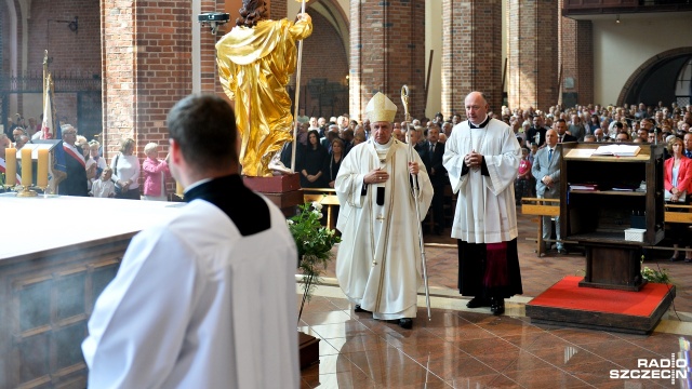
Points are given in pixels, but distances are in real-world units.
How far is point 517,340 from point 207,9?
5901 millimetres

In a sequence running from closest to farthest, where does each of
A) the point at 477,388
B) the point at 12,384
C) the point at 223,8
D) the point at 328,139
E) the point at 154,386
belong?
the point at 154,386 → the point at 12,384 → the point at 477,388 → the point at 223,8 → the point at 328,139

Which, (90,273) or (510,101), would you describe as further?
(510,101)

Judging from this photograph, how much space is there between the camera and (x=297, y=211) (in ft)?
34.3

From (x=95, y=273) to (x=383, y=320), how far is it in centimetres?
311

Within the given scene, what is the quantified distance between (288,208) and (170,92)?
11.8ft

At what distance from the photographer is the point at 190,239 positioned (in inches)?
98.4

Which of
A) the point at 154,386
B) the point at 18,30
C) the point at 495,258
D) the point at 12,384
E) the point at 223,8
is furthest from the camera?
the point at 18,30

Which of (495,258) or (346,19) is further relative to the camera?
(346,19)

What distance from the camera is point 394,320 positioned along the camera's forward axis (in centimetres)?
746

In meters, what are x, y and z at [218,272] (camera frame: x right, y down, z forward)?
(-0.35, 0.22, 2.54)

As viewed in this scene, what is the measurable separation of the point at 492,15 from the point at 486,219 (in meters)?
13.4

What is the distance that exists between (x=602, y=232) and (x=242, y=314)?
6.03 m

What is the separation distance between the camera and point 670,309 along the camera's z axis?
26.3ft

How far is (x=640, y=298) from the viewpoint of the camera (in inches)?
296

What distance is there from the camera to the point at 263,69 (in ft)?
23.9

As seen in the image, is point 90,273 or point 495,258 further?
point 495,258

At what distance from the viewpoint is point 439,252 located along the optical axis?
1109 centimetres

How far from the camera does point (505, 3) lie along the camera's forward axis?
2975 centimetres

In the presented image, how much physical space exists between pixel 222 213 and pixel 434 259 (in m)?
8.09

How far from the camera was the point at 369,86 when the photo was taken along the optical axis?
16281 mm

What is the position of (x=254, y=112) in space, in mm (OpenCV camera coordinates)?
(-742, -663, 7516)

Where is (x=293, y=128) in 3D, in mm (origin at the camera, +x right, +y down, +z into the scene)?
(-461, -585, 8141)
